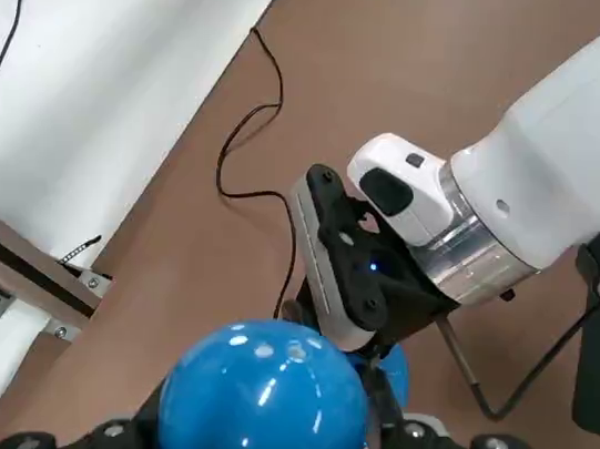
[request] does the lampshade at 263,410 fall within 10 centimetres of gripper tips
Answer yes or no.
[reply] Yes.
